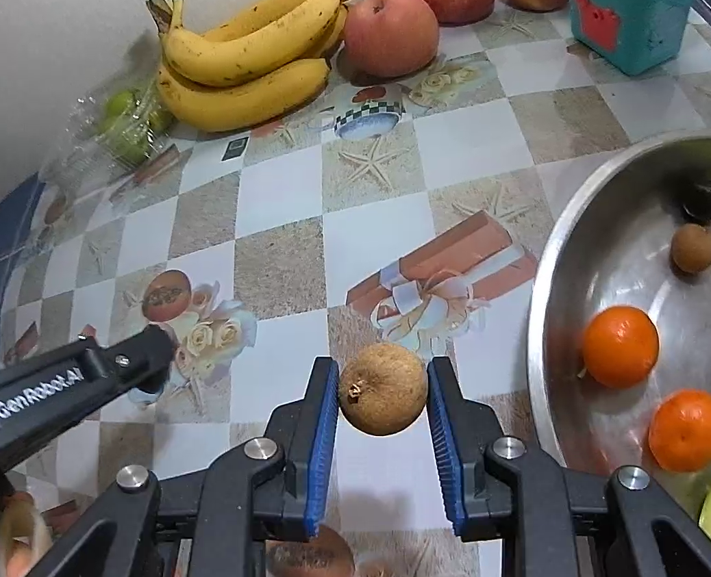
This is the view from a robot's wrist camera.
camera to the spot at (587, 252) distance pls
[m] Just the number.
0.176
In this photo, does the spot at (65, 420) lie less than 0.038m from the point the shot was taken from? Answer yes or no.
no
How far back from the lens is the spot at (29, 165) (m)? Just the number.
0.510
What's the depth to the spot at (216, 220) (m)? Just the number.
0.290
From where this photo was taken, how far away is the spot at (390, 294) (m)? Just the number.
0.223
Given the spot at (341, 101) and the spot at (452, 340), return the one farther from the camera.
spot at (341, 101)
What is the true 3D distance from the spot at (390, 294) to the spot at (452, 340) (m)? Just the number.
0.042
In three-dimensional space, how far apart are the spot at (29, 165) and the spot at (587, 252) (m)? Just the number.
0.746
